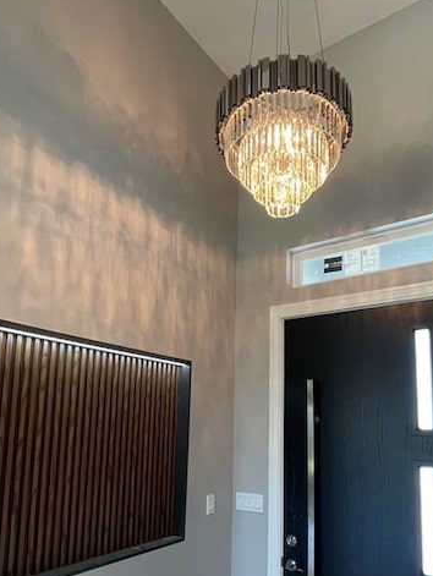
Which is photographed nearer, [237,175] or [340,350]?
[237,175]

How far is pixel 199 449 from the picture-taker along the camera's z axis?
2.38 meters

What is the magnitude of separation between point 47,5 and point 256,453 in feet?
7.87

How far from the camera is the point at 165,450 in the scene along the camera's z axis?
7.34 feet

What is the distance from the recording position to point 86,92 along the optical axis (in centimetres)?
223

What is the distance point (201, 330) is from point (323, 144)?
4.21 feet

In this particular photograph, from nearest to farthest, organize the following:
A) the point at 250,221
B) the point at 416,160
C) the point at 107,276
the point at 107,276 < the point at 416,160 < the point at 250,221

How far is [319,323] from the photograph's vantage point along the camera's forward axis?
2503mm

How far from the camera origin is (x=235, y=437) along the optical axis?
2.62m

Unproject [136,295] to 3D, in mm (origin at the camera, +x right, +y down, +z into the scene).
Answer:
(-394, 59, 2221)

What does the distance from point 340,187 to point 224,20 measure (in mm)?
1211

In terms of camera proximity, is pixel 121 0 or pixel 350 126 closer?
pixel 350 126

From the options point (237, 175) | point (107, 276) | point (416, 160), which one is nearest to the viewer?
point (237, 175)

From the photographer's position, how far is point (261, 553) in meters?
2.31

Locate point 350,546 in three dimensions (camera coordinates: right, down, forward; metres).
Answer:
(0.70, 1.34, 2.02)

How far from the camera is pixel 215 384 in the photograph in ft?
8.52

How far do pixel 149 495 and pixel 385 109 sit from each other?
253cm

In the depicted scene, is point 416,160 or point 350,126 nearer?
point 350,126

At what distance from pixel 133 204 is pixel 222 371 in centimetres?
108

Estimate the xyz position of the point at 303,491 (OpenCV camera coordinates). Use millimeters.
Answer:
(493, 1143, 2250)

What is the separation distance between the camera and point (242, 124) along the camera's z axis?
1.67 meters

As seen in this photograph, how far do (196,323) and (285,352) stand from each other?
56 centimetres

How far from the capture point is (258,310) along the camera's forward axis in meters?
2.78
